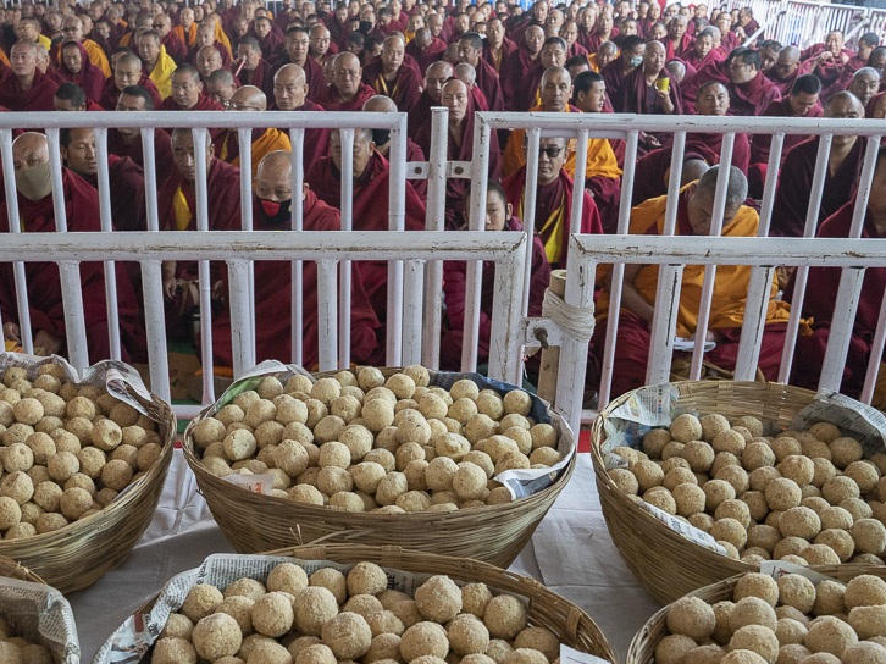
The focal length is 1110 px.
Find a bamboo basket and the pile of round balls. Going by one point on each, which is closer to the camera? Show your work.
Bamboo basket: at (366, 526), depth ≈ 157.0 cm
Pile of round balls: at (377, 441), depth ≈ 175.3 cm
Depths: 157.0 < 175.3
Answer: bamboo basket
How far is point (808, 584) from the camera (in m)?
1.48
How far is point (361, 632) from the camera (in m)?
1.41
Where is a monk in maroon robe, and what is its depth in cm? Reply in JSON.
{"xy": [878, 287], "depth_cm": 355.6}
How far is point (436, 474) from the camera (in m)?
1.65
